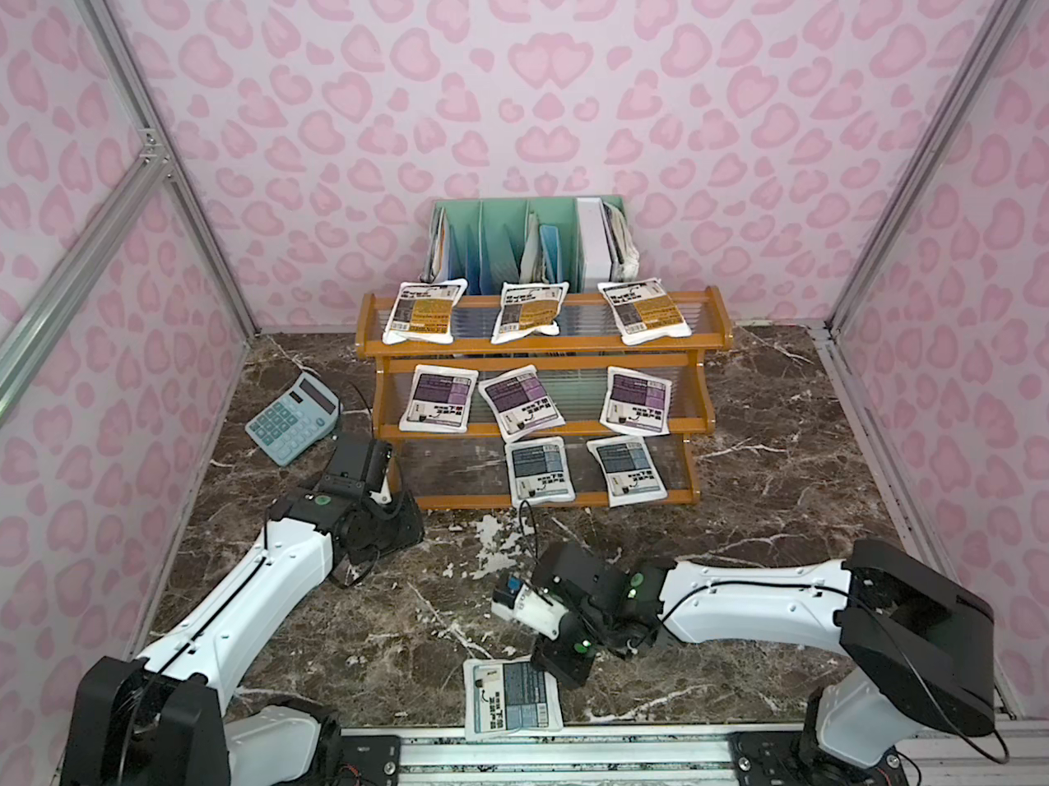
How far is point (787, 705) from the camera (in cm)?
80.0
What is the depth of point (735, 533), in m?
0.953
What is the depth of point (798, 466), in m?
1.034
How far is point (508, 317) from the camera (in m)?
0.815
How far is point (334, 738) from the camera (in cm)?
66.7
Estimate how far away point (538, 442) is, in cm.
102.6
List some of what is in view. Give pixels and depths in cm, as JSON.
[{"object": "white coffee bag face down", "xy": [424, 311], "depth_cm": 81.9}, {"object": "green file organizer with folders", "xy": [585, 244], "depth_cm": 98.0}]
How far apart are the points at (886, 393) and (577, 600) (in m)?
0.812
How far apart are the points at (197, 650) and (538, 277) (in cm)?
69.8
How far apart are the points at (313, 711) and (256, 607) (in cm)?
24.6
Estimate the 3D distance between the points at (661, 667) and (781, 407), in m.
0.523
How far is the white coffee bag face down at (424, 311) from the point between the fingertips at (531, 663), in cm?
48.9
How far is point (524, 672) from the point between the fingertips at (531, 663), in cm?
1.4
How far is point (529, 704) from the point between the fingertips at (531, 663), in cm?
4.8
